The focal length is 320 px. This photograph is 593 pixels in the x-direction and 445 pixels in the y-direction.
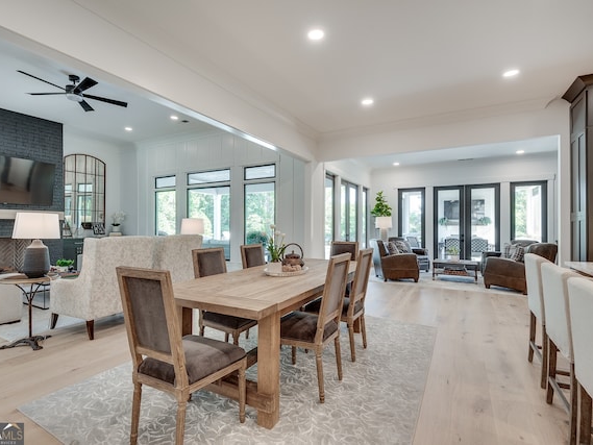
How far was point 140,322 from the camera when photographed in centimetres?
159

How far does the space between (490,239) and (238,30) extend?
26.5ft

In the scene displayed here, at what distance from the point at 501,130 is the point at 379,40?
287 centimetres

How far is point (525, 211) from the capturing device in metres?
7.99

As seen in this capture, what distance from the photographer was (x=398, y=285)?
20.2ft

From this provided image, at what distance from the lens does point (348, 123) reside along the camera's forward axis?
5.51 m

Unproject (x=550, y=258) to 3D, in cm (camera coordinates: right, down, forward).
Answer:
(414, 59, 527)

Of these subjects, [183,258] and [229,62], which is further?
[183,258]

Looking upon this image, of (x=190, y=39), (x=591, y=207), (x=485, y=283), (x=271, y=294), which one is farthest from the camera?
(x=485, y=283)

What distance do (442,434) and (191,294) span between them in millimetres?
1655

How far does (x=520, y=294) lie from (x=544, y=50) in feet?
12.6

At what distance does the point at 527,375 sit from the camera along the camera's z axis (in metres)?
2.48

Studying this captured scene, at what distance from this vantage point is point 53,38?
219 centimetres

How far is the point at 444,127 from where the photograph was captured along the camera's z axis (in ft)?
16.9

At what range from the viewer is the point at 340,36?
2982 mm

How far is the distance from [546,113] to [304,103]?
3384 mm

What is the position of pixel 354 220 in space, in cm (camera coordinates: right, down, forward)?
(155, -6, 852)

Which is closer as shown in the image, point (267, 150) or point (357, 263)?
point (357, 263)

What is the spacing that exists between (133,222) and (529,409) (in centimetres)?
810

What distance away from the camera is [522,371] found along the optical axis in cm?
255

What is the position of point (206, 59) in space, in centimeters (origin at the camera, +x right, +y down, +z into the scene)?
(-95, -173, 336)

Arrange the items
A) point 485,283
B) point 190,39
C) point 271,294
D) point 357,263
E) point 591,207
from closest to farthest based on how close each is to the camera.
point 271,294 < point 357,263 < point 190,39 < point 591,207 < point 485,283

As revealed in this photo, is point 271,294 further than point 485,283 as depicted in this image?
No
